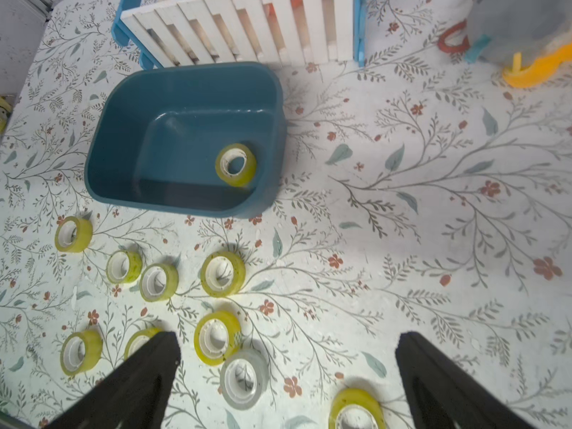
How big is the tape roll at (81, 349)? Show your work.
Actual size ≈ 4.7 cm
Edge pixels: (74, 333), (87, 370)
Size in pixels = √((87 − 74)² + (370 − 333)²) = 39 px
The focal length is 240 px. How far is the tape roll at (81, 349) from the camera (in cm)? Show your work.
Depth = focal length × actual size ÷ size in pixels = 240 × 4.7 ÷ 39 = 28.9 cm
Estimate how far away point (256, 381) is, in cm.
23.3
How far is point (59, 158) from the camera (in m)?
0.420
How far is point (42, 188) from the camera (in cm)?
41.5
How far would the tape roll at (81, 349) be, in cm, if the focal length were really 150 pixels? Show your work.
Depth = focal length × actual size ÷ size in pixels = 150 × 4.7 ÷ 39 = 18.1 cm
